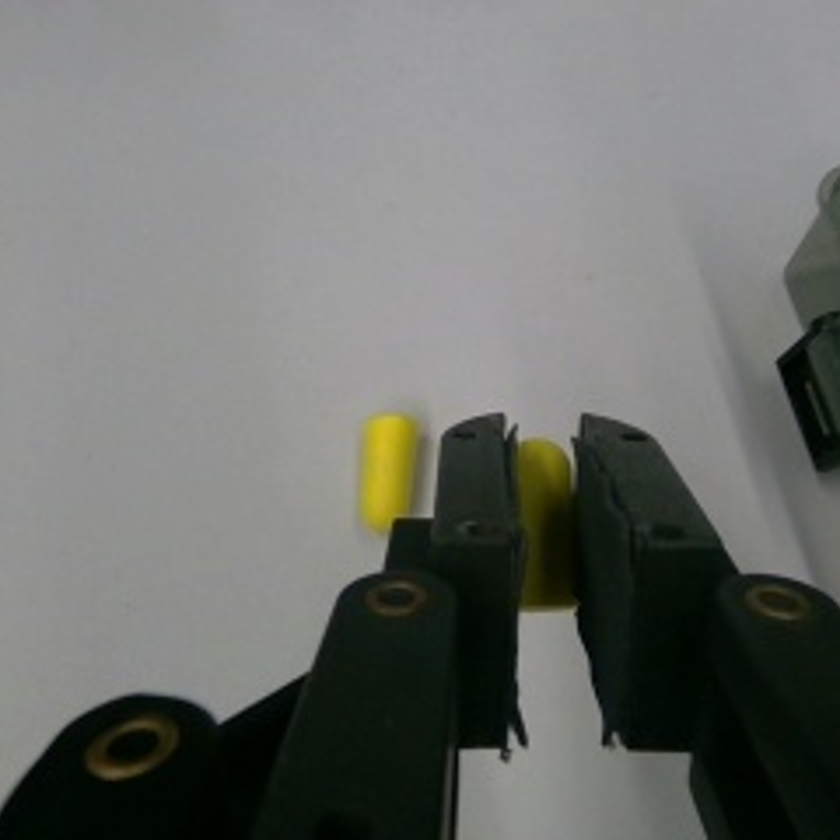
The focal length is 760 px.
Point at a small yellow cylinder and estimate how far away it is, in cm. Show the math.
Position in the image: (390, 432)
Edge pixels: (388, 414), (388, 526)
Size in pixels = 526 - 414 = 112 px
True size ≈ 2.4 cm
Distance = focal length * true size / size in pixels = 760 * 2.4 / 112 = 16.3 cm
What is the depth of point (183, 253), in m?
0.198
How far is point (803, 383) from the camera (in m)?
0.166
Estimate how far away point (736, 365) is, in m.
0.179
